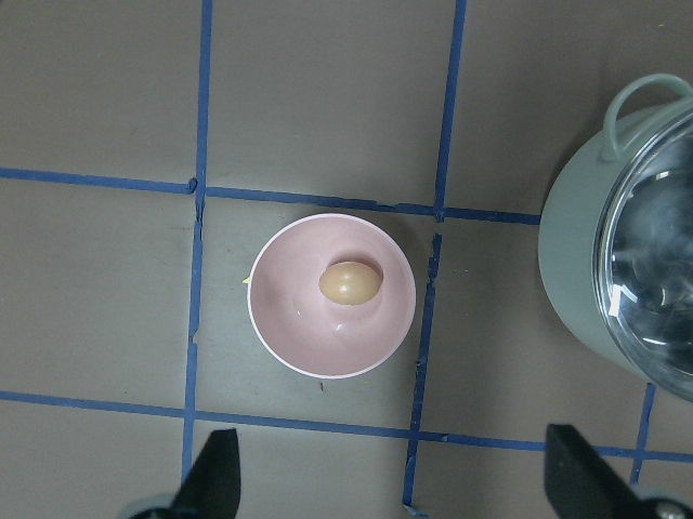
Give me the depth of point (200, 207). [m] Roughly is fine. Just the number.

0.50

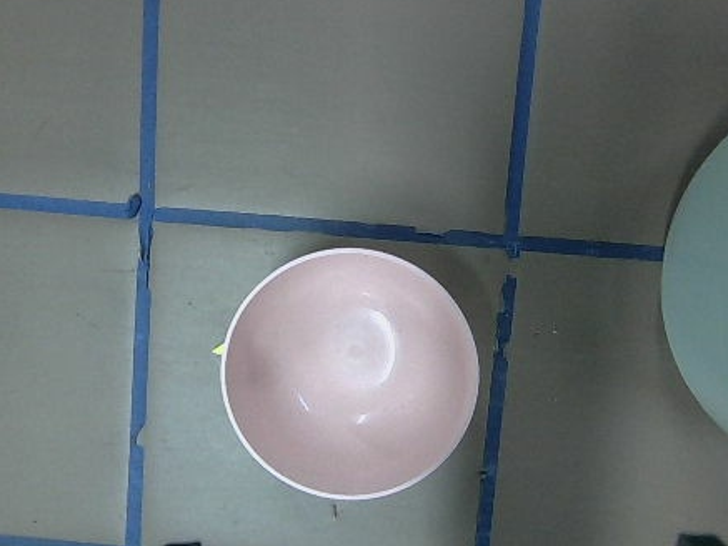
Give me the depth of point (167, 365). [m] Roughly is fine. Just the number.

0.52

